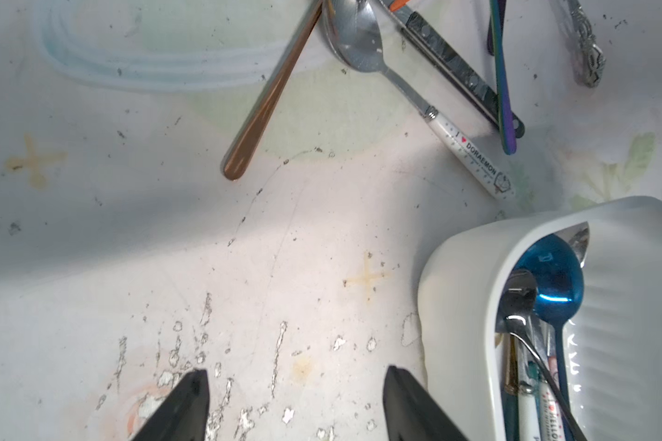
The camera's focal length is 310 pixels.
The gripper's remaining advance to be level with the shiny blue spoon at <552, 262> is 3.4 in.
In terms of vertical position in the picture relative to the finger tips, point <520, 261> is further up.
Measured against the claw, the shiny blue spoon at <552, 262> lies right.
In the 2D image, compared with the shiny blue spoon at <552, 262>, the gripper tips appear lower.
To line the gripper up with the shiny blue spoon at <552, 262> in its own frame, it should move 6.0 in right and 1.3 in down.
